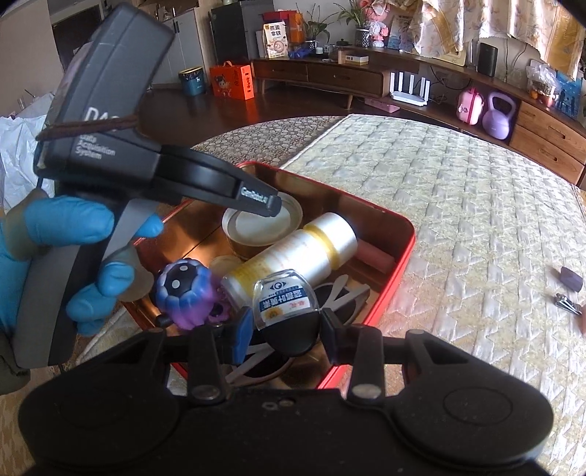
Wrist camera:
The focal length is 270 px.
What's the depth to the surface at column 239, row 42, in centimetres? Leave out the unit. 178.7
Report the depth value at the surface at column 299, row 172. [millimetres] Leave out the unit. 356
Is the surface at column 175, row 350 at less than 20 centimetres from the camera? Yes
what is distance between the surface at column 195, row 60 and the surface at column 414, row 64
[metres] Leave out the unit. 2.187
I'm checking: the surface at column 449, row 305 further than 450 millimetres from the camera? No
